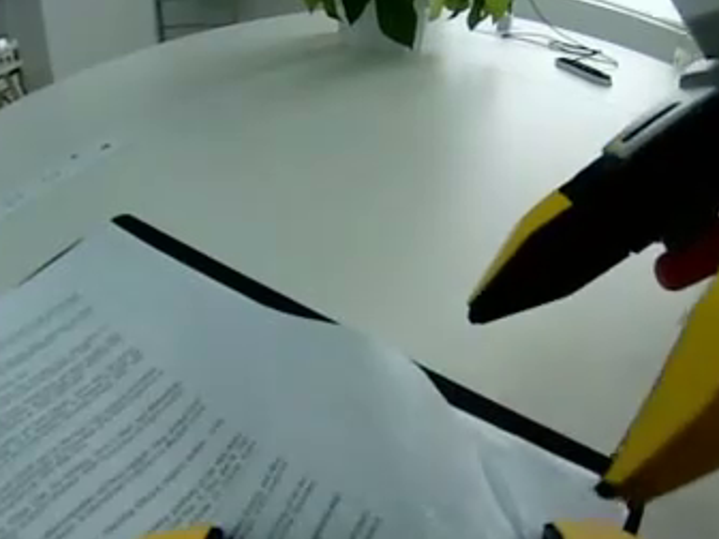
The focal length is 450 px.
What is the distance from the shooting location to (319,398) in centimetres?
15.0

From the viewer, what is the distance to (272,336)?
0.175 metres

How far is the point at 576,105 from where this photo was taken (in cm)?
49.4

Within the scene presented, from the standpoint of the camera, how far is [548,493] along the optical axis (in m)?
0.117

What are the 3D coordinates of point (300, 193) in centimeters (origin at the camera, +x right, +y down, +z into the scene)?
(-3.7, -4.9, 28.2)

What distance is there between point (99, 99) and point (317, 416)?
60.2 centimetres

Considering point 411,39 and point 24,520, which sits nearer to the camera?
point 24,520

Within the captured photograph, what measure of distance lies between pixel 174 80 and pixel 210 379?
0.548 metres

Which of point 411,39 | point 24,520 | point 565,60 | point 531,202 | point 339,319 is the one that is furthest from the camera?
point 565,60

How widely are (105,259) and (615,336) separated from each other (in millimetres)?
265

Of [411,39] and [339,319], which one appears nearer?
[339,319]

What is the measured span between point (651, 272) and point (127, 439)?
0.912ft

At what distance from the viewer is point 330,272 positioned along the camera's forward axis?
220 millimetres

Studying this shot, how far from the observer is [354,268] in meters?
0.223

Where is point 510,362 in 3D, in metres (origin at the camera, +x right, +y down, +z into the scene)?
(0.062, 0.038, 0.176)

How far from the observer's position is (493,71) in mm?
593

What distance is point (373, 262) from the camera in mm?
226

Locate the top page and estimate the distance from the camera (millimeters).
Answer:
[185,430], 140 millimeters
